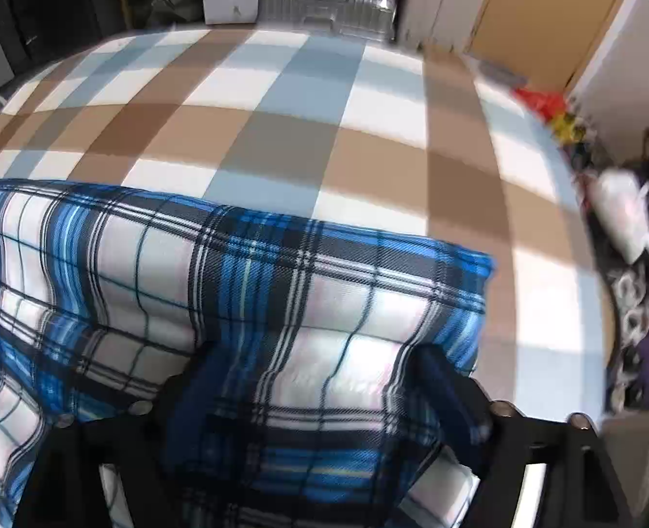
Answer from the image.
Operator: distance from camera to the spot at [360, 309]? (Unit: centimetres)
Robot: Looks like 9.9 centimetres.
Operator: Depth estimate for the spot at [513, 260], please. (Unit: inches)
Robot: 6.3 inches or so.
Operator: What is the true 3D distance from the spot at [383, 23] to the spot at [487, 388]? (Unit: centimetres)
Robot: 99.6 centimetres or so.
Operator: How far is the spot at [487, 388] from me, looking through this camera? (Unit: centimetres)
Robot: Somewhere near 12.7 centimetres.
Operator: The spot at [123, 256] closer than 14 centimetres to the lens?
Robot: Yes.
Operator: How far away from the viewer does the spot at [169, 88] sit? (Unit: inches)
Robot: Estimated at 7.7 inches.
